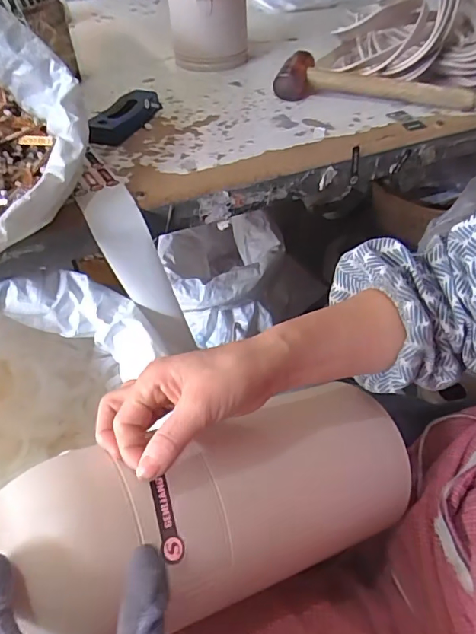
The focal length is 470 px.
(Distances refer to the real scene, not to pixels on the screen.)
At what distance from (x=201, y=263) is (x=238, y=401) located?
3.733 ft

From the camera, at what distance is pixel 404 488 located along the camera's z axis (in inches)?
15.81

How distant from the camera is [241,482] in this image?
1.038 ft

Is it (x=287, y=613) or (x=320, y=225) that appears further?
(x=320, y=225)

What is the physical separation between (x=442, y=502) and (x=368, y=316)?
16.6 cm

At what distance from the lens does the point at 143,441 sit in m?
0.296

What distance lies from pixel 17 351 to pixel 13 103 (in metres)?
0.310

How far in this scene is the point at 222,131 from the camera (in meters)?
0.673

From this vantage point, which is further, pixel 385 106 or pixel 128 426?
pixel 385 106

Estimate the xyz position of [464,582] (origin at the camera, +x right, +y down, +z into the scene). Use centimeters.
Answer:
(16.3, 19.0, 33.8)

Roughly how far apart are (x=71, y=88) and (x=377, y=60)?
457mm

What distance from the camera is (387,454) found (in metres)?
0.398

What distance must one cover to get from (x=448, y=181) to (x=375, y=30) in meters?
0.608

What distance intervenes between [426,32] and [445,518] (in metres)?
0.782

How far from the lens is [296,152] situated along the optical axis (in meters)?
0.627

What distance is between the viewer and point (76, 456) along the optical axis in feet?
1.070

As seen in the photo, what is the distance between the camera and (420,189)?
1.331 meters

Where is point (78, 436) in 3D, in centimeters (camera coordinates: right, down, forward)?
(-21.8, 16.4, 66.0)

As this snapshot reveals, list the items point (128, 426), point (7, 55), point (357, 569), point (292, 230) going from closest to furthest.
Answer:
point (128, 426)
point (357, 569)
point (7, 55)
point (292, 230)

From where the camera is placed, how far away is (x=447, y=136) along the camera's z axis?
2.229ft

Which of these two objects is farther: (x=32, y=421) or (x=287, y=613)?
(x=32, y=421)

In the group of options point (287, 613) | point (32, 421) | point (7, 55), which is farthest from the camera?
point (32, 421)

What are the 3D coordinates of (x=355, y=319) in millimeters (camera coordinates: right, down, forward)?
(85, 2, 343)
